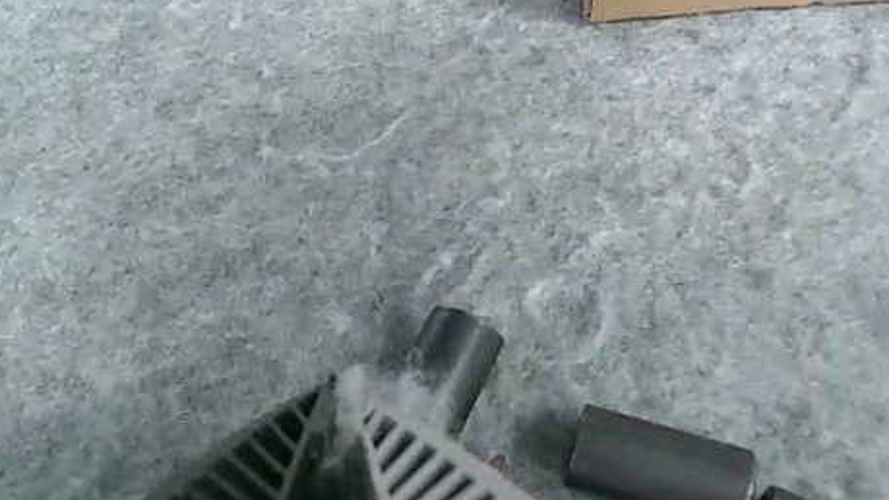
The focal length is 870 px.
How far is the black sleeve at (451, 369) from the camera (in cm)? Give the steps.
True size ≈ 1.7 cm
Edges: (412, 349), (483, 385)
Apparent size = √((483 − 412)² + (385 − 349)²) = 80 px
Depth = focal length × true size ÷ apparent size = 870 × 1.7 ÷ 80 = 18.5 cm
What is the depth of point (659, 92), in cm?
22.5
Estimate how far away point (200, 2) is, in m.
0.264
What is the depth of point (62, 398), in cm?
20.9
